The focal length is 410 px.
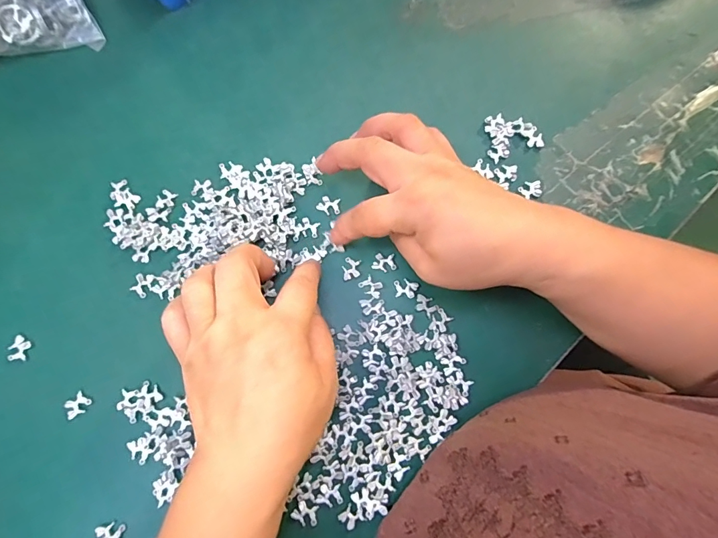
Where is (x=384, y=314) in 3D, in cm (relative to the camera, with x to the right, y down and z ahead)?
(1.7, 3.0, 27.4)

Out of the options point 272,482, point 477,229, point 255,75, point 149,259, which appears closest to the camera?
point 272,482

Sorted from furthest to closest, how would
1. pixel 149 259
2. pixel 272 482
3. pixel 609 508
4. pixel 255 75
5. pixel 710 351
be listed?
pixel 255 75, pixel 149 259, pixel 710 351, pixel 272 482, pixel 609 508

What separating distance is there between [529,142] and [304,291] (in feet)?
0.65

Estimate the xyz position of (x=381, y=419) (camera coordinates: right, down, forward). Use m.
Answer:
(0.014, 0.095, 0.261)

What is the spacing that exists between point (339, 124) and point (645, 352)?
0.811 ft

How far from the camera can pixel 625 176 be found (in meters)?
0.30

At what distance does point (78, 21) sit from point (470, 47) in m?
0.29

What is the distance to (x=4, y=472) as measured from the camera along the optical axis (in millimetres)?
254

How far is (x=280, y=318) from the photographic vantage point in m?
0.21

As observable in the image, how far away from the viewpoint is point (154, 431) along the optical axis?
25.7 cm

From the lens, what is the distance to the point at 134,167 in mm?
294

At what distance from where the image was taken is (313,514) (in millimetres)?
250

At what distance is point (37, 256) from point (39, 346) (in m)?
0.06

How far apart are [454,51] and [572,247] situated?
18.1 centimetres

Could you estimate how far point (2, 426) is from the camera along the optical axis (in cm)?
26.1

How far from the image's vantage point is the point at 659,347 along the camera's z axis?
0.24 meters

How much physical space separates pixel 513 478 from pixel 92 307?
274mm

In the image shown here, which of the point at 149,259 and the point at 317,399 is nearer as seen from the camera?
the point at 317,399

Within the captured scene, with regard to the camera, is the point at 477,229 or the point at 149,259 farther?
the point at 149,259

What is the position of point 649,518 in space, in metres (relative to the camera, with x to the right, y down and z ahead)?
(0.105, 0.090, 0.152)

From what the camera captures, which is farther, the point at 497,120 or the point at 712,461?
the point at 497,120

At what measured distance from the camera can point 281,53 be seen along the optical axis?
1.031 ft
